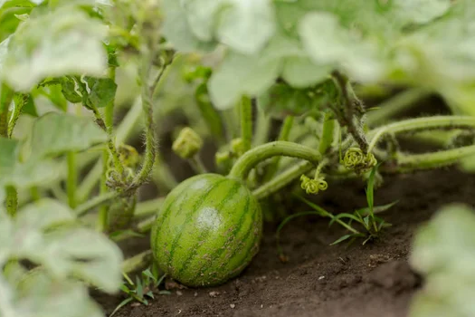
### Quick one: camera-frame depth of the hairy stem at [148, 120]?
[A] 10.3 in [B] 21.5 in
B

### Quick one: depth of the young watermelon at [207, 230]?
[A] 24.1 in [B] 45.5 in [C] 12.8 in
A

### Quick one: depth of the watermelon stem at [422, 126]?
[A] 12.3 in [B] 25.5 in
B

